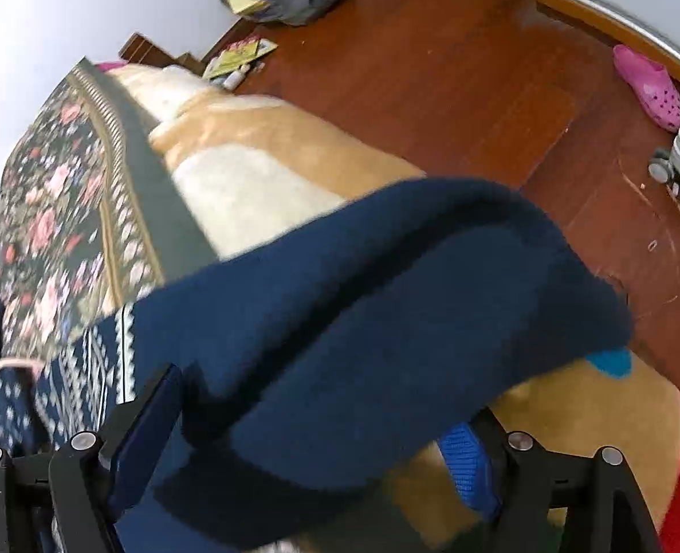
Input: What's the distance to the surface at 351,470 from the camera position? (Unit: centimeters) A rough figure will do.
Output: 9 cm.
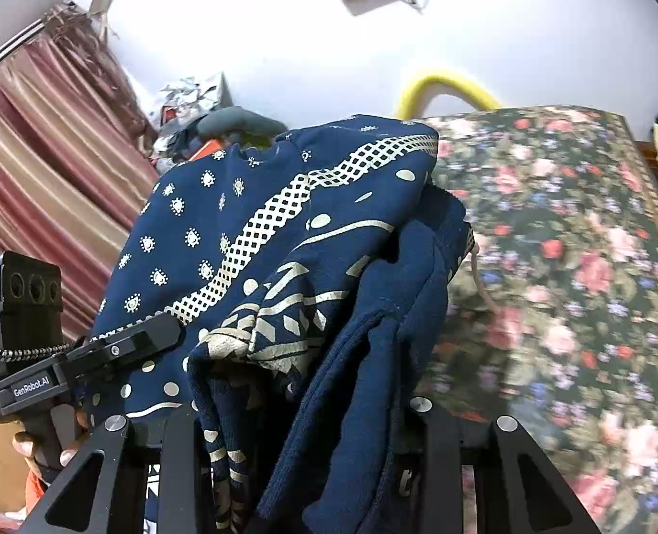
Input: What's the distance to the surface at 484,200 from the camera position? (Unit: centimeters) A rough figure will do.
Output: 43 cm.
